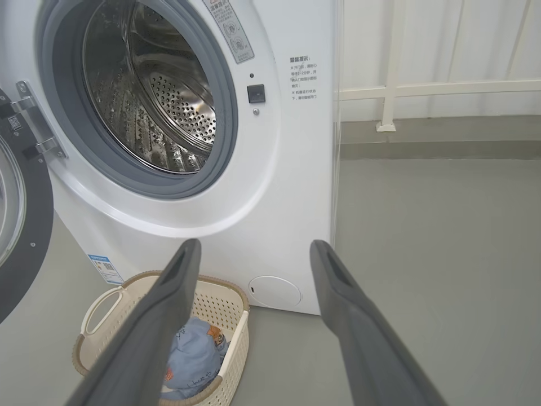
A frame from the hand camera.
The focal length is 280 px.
- Guess how far the point at (110, 120) is from the lens. Answer in a sentence.
- Looking through the camera, the point at (110, 120) is about 510 millimeters away.
- how far away is the blue label near (105, 267) from the point at (492, 113)
Answer in a sentence.
- distance from the point at (492, 113) to the blue label near (105, 267) is roughly 1388 millimeters
- the depth at the point at (451, 237)? Answer in a sentence.
- The estimated depth of the point at (451, 237) from the camera is 702 millimeters.
- Using depth, how far is the white railing near (451, 87) from the basket near (220, 304)? Answer in a sentence.
- From the white railing near (451, 87) to the basket near (220, 304) it is 1011 millimeters.
- Find the distance between the point at (492, 113) and the camera. Answer in a sentence.
- Along the camera's viewing axis, the point at (492, 113) is 1085 millimeters out.
- Which is further into the scene, the white railing near (451, 87) or the blue label near (105, 267)? Answer in a sentence.
- Out of the white railing near (451, 87) and the blue label near (105, 267), the one further from the camera is the white railing.
